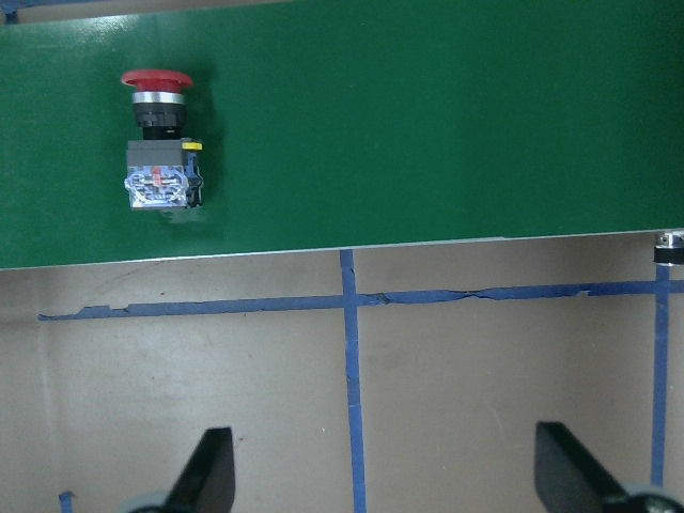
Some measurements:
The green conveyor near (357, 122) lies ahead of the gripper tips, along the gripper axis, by 15.7 cm.
